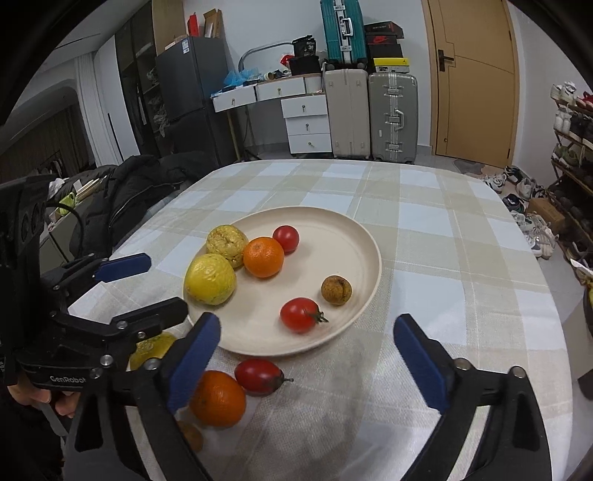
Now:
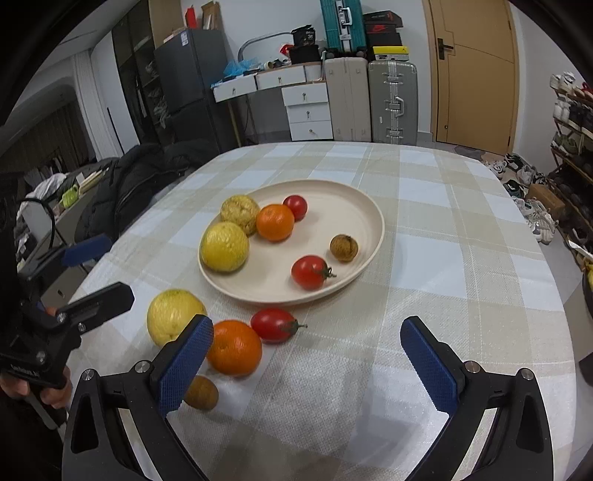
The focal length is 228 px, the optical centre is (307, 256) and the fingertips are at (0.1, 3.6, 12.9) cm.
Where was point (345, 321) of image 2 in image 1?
[336, 372]
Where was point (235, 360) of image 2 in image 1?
[219, 411]
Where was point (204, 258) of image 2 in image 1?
[188, 290]
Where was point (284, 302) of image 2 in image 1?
[268, 355]
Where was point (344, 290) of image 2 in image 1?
[335, 339]
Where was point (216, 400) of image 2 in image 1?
[201, 446]
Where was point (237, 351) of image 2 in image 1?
[221, 402]
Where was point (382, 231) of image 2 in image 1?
[379, 269]
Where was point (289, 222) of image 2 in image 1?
[278, 259]
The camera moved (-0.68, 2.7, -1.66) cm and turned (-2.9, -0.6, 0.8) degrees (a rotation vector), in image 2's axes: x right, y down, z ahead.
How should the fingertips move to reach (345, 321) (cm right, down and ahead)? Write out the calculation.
Match in image 1: (336, 372)
Lens distortion: too large to triangulate
Depth ≈ 17.2 cm
Right of the camera ≈ 3.0 cm
Down from the camera ≈ 5.1 cm
Offset = (right, down, depth) - fingertips = (3.0, 5.1, 17.2) - (0.1, 3.6, 12.9) = (2.9, 1.5, 4.3) cm
Between the fingers? no
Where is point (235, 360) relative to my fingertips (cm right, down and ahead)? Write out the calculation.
Match in image 1: (219, 411)
Lens distortion: too large to triangulate
Depth ≈ 12.7 cm
Right of the camera ≈ -4.5 cm
Down from the camera ≈ 6.6 cm
Offset = (right, down, depth) - fingertips = (-4.5, 6.6, 12.7) - (0.1, 3.6, 12.9) = (-4.6, 3.0, -0.2) cm
Between the fingers? no
